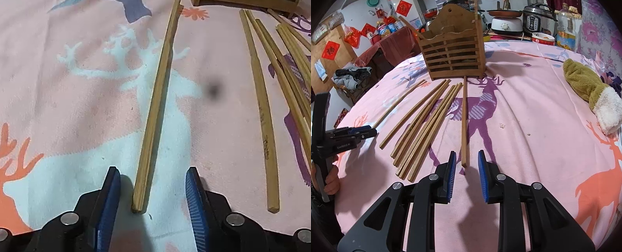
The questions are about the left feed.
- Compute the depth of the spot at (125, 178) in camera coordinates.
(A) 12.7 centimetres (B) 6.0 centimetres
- (A) 12.7 centimetres
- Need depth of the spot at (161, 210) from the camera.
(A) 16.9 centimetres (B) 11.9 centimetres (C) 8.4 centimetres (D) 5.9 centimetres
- (B) 11.9 centimetres
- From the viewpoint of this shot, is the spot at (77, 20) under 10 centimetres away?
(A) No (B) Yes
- (A) No
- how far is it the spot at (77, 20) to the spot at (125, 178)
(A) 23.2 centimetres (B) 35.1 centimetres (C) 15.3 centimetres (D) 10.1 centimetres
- (C) 15.3 centimetres
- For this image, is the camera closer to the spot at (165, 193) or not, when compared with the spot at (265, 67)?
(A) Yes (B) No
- (A) Yes
